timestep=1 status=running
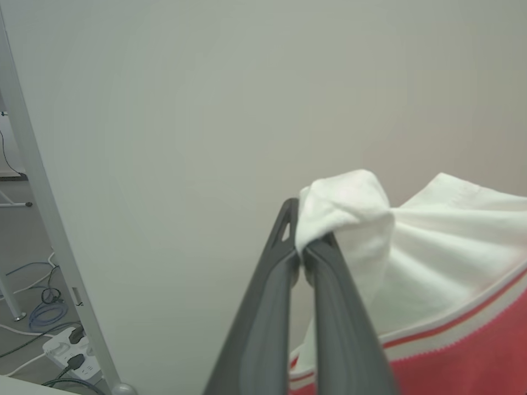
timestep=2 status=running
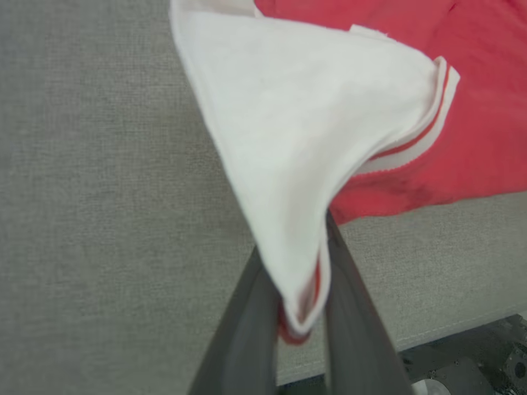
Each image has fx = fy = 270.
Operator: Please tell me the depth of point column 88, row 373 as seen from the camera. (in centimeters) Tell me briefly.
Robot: Somewhere near 14.9 centimeters.
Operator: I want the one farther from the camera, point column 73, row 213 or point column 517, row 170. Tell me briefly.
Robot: Looks like point column 517, row 170.
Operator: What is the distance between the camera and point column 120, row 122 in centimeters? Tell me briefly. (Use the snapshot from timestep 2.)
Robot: Depth: 16.1 centimeters.
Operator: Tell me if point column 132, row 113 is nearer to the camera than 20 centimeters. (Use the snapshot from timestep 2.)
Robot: yes
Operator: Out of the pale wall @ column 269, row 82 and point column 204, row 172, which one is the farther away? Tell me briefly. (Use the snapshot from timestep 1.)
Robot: Probably point column 204, row 172.
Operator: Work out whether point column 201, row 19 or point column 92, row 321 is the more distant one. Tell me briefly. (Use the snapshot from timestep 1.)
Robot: Looks like point column 92, row 321.
